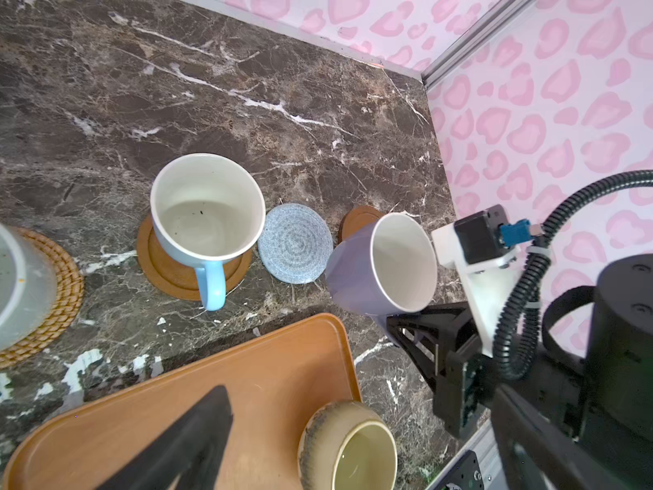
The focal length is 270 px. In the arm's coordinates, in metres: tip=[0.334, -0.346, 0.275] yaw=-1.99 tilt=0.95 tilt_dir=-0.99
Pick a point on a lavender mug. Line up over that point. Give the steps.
Lavender mug: at (354, 276)
Spot straight below the gripper: (212, 354)
Error right in the picture ≈ 0.083 m
Error up in the picture ≈ 0.067 m
Picture right, in the arm's axes = (cos(yaw), sin(yaw)) = (cos(-1.99), sin(-1.99)) = (-0.407, -0.913)
Picture up, in the arm's axes = (-sin(yaw), cos(yaw)) = (0.913, -0.407)
Move = error right × picture right + error up × picture up = 0.083 × (-0.407, -0.913) + 0.067 × (0.913, -0.407) = (0.027, -0.103) m
Goal = tip + move = (0.334, -0.346) + (0.027, -0.103) = (0.361, -0.449) m
Distance to move = √(0.027² + (-0.103)²) = 0.106 m
Already lined up (within 0.02 m)? 0.106 ≥ 0.02, so no
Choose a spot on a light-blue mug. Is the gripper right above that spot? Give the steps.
Light-blue mug: at (208, 212)
Spot straight below the gripper: (212, 354)
Error right in the picture ≈ -0.026 m
Error up in the picture ≈ 0.140 m
Picture right, in the arm's axes = (cos(yaw), sin(yaw)) = (cos(-1.99), sin(-1.99)) = (-0.407, -0.913)
Picture up, in the arm's axes = (-sin(yaw), cos(yaw)) = (0.913, -0.407)
Move = error right × picture right + error up × picture up = -0.026 × (-0.407, -0.913) + 0.140 × (0.913, -0.407) = (0.138, -0.033) m
Goal = tip + move = (0.334, -0.346) + (0.138, -0.033) = (0.472, -0.379) m
Distance to move = √(0.138² + (-0.033)²) = 0.142 m
Lined up (within 0.02 m)? 0.142 ≥ 0.02, so no
